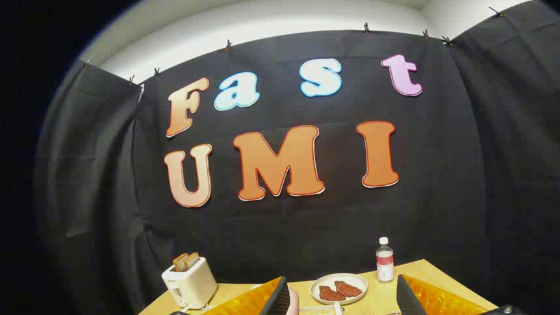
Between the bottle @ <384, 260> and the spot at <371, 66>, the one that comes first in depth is the bottle @ <384, 260>.
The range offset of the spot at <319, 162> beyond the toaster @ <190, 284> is 30 cm.
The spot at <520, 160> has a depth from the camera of 42 cm.
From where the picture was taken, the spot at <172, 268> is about 57 cm away.
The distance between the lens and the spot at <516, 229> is 39 cm.
